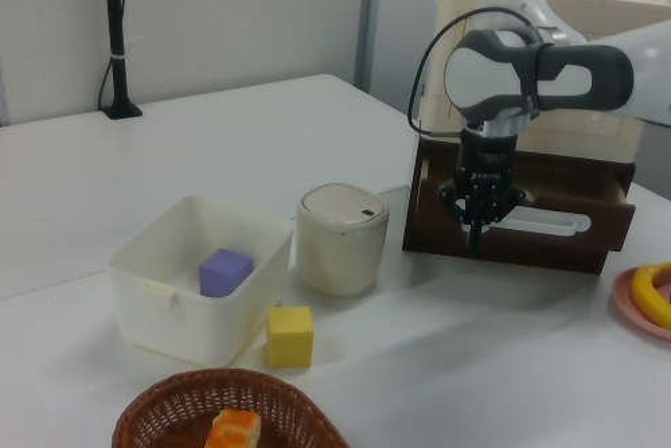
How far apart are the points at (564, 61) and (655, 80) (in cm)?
9.3
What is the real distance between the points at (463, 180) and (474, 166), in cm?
3.6
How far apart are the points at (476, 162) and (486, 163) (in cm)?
1.3
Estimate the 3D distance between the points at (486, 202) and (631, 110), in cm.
37.3
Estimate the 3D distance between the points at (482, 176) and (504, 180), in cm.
3.3
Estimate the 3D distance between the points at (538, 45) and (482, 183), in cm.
24.6
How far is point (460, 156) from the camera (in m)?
1.109
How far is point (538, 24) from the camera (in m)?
0.956
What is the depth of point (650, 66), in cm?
75.1
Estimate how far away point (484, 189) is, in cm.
112.8
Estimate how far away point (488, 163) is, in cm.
108.2
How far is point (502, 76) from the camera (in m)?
0.871
